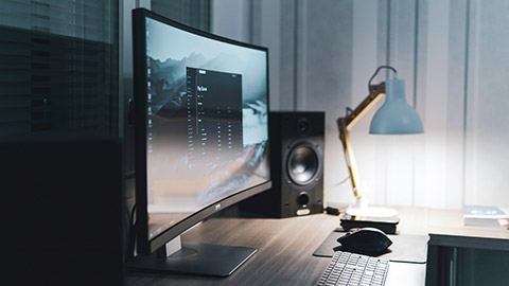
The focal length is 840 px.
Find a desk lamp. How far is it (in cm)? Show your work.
Position in the image: (380, 125)
Endpoints: (356, 215), (393, 68)
Size in the image = sqrt((393 - 356)^2 + (215 - 68)^2) = 152 px
True size ≈ 37.0 cm
Depth = focal length * true size / size in the image = 840 * 37.0 / 152 = 204.5 cm
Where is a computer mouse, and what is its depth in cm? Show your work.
Position in the image: (365, 242)
Endpoints: (337, 240), (391, 243)
Size in the image = sqrt((391 - 337)^2 + (243 - 240)^2) = 54 px
True size ≈ 11.4 cm
Depth = focal length * true size / size in the image = 840 * 11.4 / 54 = 177.3 cm
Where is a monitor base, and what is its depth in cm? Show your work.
Position in the image: (195, 261)
Endpoints: (126, 265), (256, 251)
Size in the image = sqrt((256 - 126)^2 + (265 - 251)^2) = 131 px
True size ≈ 25.9 cm
Depth = focal length * true size / size in the image = 840 * 25.9 / 131 = 166.1 cm
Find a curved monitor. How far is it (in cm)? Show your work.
Position in the image: (194, 126)
Endpoints: (188, 228), (198, 31)
Size in the image = sqrt((198 - 188)^2 + (228 - 31)^2) = 197 px
True size ≈ 37.7 cm
Depth = focal length * true size / size in the image = 840 * 37.7 / 197 = 160.8 cm
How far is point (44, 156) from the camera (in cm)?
109.8
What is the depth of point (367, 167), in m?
2.40
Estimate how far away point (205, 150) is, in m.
1.66
